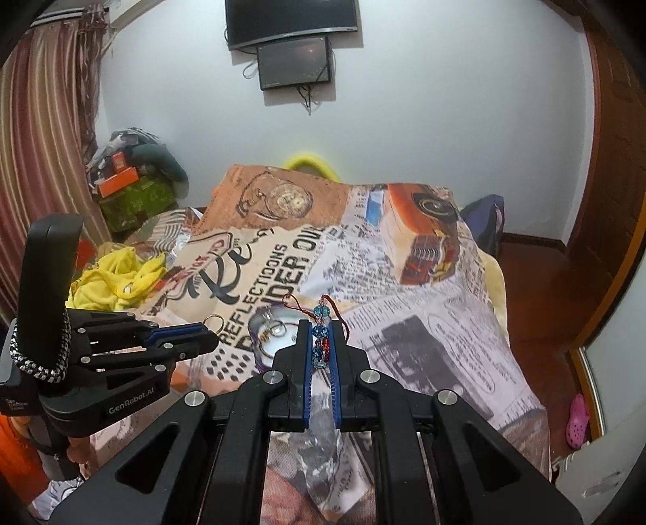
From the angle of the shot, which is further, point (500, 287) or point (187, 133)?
point (187, 133)

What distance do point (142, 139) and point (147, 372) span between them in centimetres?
184.6

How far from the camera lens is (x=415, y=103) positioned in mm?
1078

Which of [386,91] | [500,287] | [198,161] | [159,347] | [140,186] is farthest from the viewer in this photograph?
[198,161]

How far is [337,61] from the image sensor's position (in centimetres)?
100.8

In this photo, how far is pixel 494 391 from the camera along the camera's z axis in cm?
19.2

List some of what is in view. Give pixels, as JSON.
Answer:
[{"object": "beaded red-cord bracelet", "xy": [320, 332]}]

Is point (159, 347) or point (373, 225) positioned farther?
point (373, 225)

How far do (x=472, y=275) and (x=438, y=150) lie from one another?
44.49 inches

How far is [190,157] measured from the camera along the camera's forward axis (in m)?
1.481

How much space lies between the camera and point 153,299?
0.399 metres

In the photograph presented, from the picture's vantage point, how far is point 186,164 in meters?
1.516

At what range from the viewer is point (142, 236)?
3.340 ft

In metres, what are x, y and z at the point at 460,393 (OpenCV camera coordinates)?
(0.150, 0.130, 0.200)

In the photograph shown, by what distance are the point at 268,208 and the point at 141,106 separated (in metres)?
1.693

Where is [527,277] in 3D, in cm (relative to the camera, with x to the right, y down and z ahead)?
(134.5, 6.5, 114.7)

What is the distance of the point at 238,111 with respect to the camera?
126.0 cm

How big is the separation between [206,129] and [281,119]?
0.525 m
